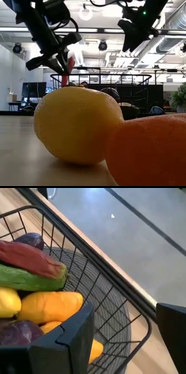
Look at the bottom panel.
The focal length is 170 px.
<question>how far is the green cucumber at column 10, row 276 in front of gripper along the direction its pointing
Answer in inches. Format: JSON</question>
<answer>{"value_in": 5.6}</answer>
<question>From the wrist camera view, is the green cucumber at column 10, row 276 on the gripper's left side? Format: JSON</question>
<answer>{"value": true}</answer>
